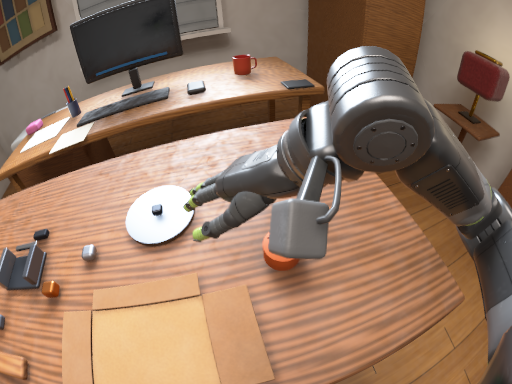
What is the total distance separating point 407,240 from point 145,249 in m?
0.52

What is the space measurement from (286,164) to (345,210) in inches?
12.96

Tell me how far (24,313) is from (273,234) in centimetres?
60.7

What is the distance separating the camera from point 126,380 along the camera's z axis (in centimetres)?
23.9

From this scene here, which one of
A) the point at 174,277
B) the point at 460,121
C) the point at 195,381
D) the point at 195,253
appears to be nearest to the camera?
the point at 195,381

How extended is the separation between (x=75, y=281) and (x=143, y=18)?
1.24 metres

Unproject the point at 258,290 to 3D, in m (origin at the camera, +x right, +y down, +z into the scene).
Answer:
(0.004, 0.160, 0.359)

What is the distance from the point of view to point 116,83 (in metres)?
2.04

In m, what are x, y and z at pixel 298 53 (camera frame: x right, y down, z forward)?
(0.496, -1.618, 2.386)

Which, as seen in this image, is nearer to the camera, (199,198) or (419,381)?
(199,198)

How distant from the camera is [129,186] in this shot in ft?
1.81

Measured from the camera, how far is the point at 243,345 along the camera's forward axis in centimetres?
28.9

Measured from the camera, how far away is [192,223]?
0.46 metres

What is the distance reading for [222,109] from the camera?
2569mm

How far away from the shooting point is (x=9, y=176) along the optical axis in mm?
780

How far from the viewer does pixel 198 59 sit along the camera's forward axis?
7.112 ft

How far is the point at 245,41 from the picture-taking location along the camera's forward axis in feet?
7.08

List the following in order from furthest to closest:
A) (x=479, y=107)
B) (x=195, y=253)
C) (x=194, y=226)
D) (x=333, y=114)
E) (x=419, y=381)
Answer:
(x=479, y=107)
(x=419, y=381)
(x=194, y=226)
(x=195, y=253)
(x=333, y=114)

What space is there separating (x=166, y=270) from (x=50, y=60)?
281.4 cm

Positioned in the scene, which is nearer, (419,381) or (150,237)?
(150,237)

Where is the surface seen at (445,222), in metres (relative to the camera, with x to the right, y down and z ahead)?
(1.367, 0.220, 1.299)

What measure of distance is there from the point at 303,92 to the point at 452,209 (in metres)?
0.96

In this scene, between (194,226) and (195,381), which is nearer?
(195,381)
